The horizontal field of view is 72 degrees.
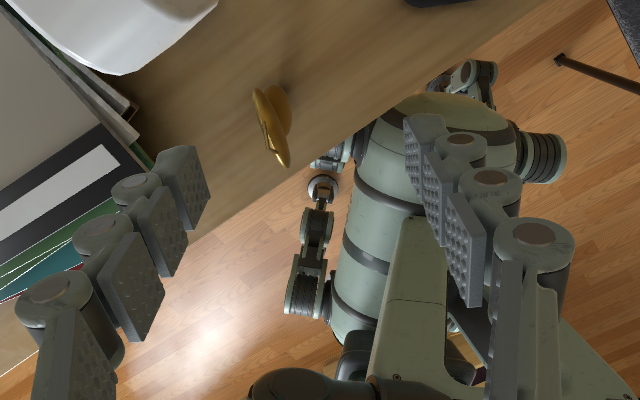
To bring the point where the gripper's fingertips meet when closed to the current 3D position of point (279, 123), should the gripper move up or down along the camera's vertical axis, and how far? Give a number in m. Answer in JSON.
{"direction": "up", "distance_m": 0.042}

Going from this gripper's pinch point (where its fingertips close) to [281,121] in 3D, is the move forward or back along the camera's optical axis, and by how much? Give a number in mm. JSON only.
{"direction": "forward", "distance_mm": 143}

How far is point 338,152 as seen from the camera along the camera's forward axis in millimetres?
742

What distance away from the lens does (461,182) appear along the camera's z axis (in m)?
0.11

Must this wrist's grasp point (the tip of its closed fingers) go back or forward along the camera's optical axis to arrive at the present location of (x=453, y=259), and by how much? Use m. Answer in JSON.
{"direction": "back", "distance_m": 0.041}

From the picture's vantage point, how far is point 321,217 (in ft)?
3.25

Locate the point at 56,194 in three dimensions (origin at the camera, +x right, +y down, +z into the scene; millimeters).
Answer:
(-187, -4, 311)

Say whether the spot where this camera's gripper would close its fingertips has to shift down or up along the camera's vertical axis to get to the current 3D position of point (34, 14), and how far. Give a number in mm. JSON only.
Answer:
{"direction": "up", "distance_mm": 73}

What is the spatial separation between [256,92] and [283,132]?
0.03 metres

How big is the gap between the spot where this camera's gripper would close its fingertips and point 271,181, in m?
0.24

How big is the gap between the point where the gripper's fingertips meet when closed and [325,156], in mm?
670

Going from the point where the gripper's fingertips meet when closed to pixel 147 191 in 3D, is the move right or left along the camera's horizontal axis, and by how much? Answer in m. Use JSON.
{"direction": "left", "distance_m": 0.045}

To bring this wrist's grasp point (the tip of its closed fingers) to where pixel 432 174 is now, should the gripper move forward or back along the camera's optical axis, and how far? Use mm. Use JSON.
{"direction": "back", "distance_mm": 28}

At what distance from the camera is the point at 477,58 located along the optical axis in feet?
3.79

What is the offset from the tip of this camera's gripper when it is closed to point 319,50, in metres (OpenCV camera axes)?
(0.006, -0.105, 0.181)

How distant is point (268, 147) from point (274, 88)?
0.234 feet

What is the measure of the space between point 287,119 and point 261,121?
1.40 inches

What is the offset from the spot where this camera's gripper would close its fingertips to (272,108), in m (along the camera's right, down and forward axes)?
(-0.024, -0.051, 0.132)

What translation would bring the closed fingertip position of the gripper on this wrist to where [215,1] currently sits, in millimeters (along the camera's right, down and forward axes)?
(-61, -120, 133)

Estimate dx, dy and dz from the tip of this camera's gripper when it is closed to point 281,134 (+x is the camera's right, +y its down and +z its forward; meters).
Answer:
(-0.019, -0.035, 0.135)
